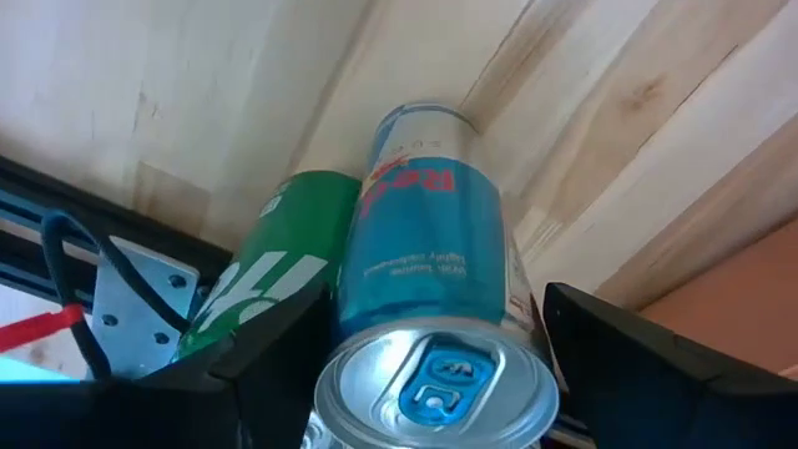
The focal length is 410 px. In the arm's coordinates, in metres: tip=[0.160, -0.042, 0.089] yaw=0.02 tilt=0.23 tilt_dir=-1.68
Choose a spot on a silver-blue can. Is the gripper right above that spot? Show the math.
Silver-blue can: pixel (437, 381)
Spot straight below the gripper: (439, 299)
Error right in the image ≈ -0.002 m
Error up in the image ≈ 0.003 m
Image right, in the arm's axes = (cos(yaw), sin(yaw)) = (cos(0.02), sin(0.02)) = (1.000, 0.020)
Image up, in the arm's axes = (-sin(yaw), cos(yaw)) = (-0.020, 1.000)
Move = error right × image right + error up × image up = -0.002 × (1.000, 0.020) + 0.003 × (-0.020, 1.000) = (-0.002, 0.003) m
Target = tip + move = (0.160, -0.042) + (-0.002, 0.003) = (0.158, -0.039) m
Length of the move = √((-0.002)² + 0.003²) = 0.004 m
Lined up (within 0.02 m)? 0.004 < 0.02, so yes
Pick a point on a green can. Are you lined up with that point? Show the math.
Green can: pixel (292, 250)
Spot straight below the gripper: (439, 299)
Error right in the image ≈ -0.053 m
Error up in the image ≈ -0.015 m (measured in the arm's xy plane; from this camera angle, the point appears above the landing spot)
Image right, in the arm's axes = (cos(yaw), sin(yaw)) = (cos(0.02), sin(0.02)) = (1.000, 0.020)
Image up, in the arm's axes = (-sin(yaw), cos(yaw)) = (-0.020, 1.000)
Move = error right × image right + error up × image up = -0.053 × (1.000, 0.020) + (-0.015) × (-0.020, 1.000) = (-0.053, -0.016) m
Target = tip + move = (0.160, -0.042) + (-0.053, -0.016) = (0.107, -0.058) m
Length of the move = √((-0.053)² + (-0.016)²) = 0.055 m
Lined up (within 0.02 m)? 0.055 ≥ 0.02, so no
